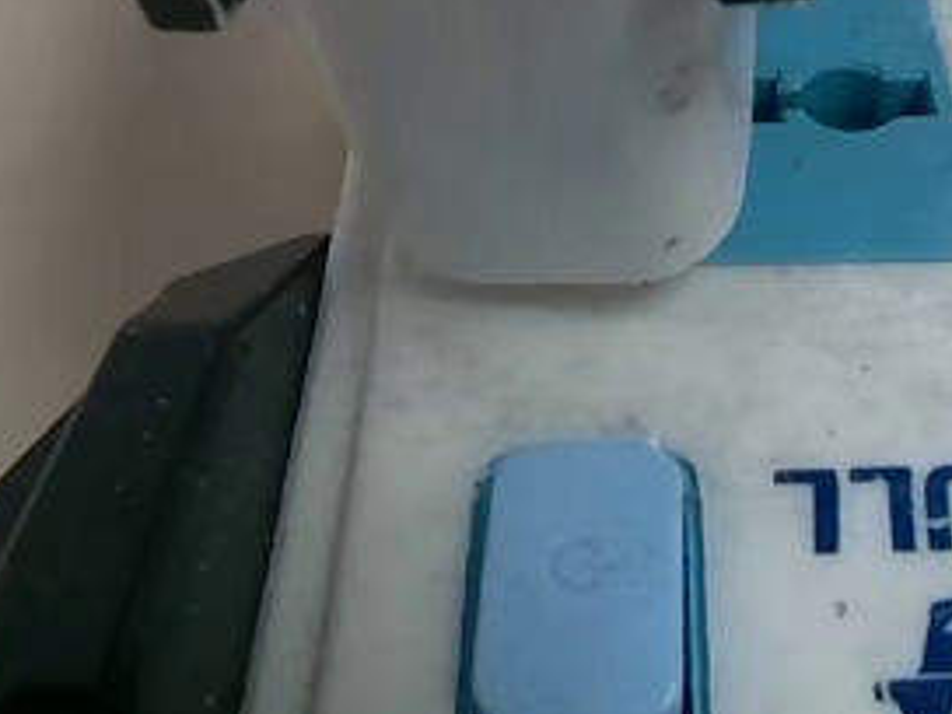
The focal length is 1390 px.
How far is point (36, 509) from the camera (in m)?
0.07
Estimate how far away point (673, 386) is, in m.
0.09
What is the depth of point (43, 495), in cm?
6.9
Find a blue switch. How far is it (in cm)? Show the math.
Location: (579, 607)
Edge pixels: (470, 610), (694, 610)
Apparent span = 694 − 470 = 224 px
True span ≈ 1.2 cm
Distance = focal length × true span / apparent span = 1390 × 1.2 / 224 = 7.4 cm
